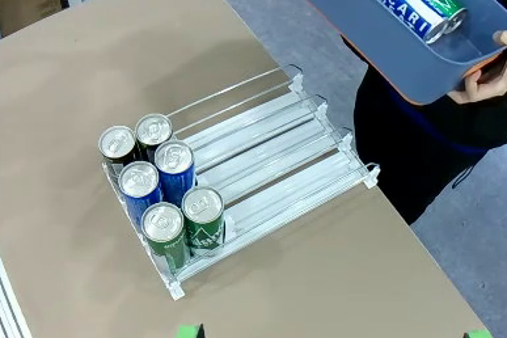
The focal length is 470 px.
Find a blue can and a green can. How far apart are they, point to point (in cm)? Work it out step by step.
Blue can: pixel (140, 190), depth ≈ 55.5 cm
Green can: pixel (202, 203), depth ≈ 56.5 cm
Gap in the image plane ≈ 7.9 cm
Depth gap = 56.5 − 55.5 = 1.0 cm
Distance = √(gap in the image plane² + depth gap²) = √(7.9² + 1.0²) = 8.0 cm
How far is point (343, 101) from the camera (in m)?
2.005
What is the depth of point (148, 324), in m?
0.621
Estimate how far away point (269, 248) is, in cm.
70.5
